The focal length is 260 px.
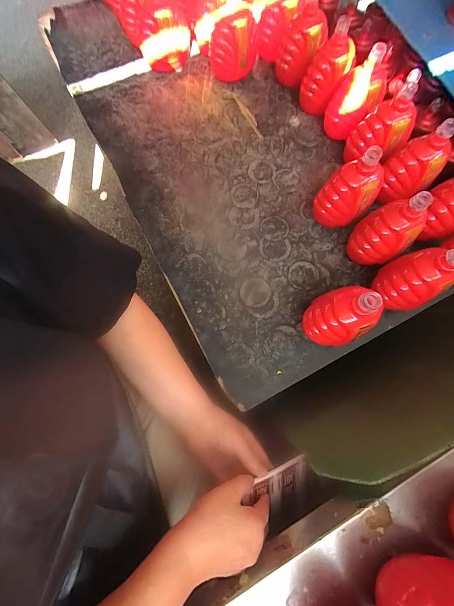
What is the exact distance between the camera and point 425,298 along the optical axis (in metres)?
0.442

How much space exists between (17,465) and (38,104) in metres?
1.811

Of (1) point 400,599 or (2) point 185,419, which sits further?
(2) point 185,419

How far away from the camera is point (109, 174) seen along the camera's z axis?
1.163 meters

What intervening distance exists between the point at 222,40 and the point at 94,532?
88.5cm

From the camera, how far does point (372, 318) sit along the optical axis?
391 millimetres

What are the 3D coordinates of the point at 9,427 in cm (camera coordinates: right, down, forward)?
(-13.2, 7.6, 15.6)

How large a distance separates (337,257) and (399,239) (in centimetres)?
12.7

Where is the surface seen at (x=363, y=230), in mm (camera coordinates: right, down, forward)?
(254, -134, 478)

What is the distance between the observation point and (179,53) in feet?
2.171

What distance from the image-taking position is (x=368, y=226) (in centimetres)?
47.0

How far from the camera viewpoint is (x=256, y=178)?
0.617 meters

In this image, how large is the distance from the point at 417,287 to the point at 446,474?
0.863 feet

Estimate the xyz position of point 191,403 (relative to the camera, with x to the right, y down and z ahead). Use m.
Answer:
(-0.054, 0.151, 0.385)

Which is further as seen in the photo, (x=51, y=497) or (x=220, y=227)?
(x=220, y=227)

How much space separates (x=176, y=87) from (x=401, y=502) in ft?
3.154

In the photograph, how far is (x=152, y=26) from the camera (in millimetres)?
587

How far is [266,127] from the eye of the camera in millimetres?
663

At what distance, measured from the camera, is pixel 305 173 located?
613 millimetres

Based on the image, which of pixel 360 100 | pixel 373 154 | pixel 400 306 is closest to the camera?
pixel 373 154

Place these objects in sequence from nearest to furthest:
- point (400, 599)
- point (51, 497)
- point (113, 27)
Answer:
point (51, 497)
point (400, 599)
point (113, 27)

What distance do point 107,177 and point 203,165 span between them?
0.760m

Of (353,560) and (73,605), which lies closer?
(73,605)
